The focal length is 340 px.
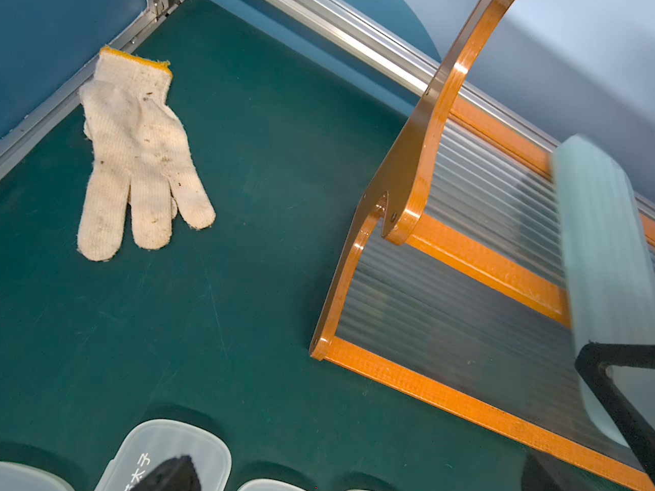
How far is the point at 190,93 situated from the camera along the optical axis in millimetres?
391

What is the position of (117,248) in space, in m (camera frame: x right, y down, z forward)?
(-0.170, 0.003, 0.298)

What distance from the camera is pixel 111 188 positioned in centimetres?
31.1

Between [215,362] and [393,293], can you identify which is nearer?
[215,362]

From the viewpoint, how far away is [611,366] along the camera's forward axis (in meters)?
0.161

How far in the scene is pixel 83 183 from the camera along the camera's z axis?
31.7 cm

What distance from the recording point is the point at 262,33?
464mm

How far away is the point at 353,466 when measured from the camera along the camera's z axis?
0.900 feet

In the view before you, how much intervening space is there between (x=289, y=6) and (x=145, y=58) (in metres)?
0.162

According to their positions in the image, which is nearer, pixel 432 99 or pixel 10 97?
pixel 432 99

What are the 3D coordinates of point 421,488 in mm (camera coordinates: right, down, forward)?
(83, 199, 280)

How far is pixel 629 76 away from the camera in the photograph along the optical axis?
37.2 centimetres

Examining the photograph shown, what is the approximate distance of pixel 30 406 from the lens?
24.2 cm

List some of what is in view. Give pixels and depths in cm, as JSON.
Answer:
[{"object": "white glove", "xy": [138, 148], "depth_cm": 33.4}]

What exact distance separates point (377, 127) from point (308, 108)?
0.307ft

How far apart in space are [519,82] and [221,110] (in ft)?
1.166

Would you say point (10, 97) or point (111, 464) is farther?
point (10, 97)

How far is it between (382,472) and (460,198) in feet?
0.727
